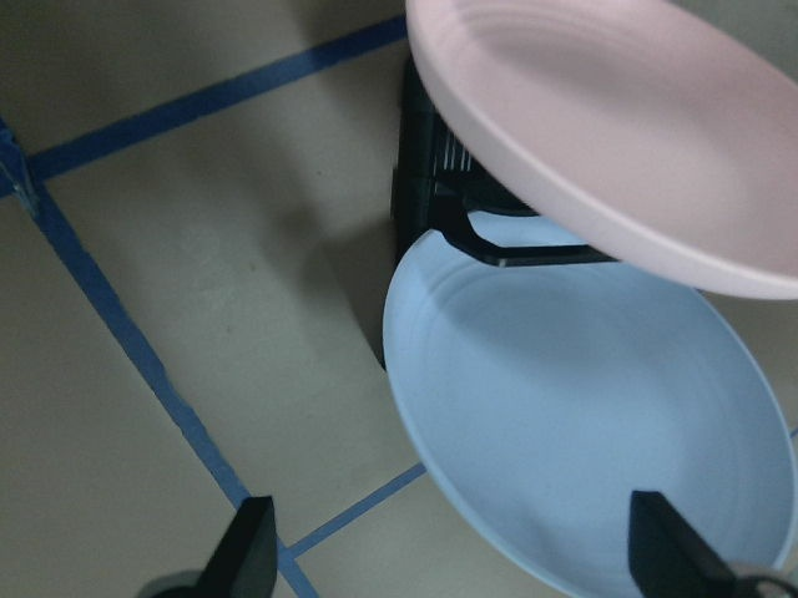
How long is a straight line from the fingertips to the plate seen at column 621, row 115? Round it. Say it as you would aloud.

eighteen centimetres

